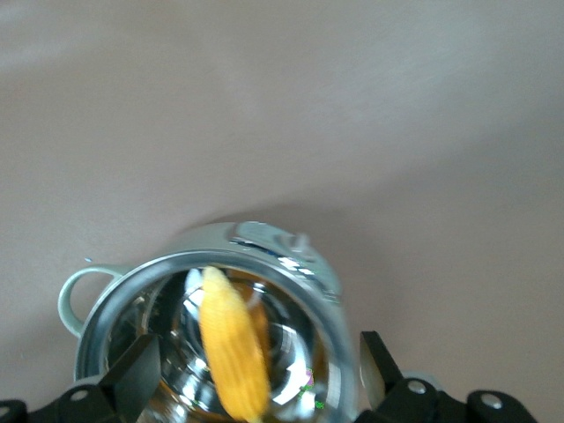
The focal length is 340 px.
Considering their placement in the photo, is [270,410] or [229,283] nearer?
[229,283]

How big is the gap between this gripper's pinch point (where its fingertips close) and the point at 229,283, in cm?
13.5

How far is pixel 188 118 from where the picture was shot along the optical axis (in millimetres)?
382

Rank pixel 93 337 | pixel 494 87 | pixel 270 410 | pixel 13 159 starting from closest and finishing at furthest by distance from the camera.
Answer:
pixel 93 337
pixel 270 410
pixel 494 87
pixel 13 159

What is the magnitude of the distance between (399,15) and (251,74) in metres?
0.170

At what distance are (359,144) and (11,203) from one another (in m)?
0.411

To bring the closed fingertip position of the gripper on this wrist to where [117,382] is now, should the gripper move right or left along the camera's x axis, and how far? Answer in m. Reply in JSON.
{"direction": "left", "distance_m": 0.045}

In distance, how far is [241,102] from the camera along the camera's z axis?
1.239 feet

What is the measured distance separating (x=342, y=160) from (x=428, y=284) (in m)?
0.177

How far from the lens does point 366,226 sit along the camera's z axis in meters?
0.391

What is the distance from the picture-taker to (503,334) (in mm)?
403

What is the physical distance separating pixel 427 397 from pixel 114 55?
426 millimetres

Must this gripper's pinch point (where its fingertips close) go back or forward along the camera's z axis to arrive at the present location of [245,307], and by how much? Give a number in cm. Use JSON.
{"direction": "forward", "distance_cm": 13.9}

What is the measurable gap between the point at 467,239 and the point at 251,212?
9.84 inches

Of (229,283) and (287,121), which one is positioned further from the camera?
(287,121)

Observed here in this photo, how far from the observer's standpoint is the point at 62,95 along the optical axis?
38.1 cm

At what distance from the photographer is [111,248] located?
0.404 metres

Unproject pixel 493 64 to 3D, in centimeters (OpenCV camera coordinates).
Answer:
(22.5, -16.0, 36.4)

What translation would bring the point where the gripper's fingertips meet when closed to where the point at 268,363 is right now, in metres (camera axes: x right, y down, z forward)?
(-0.005, 0.086, 0.166)

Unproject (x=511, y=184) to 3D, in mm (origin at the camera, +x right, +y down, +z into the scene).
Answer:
(256, -32, 380)

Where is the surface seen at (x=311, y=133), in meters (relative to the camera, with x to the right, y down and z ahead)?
(0.030, -0.088, 0.380)

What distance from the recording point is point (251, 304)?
1.015 feet

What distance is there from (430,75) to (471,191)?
0.449 ft

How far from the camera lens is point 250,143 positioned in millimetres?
383

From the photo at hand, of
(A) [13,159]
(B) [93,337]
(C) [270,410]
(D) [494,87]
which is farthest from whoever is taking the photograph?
(A) [13,159]

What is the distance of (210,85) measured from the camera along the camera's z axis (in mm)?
376
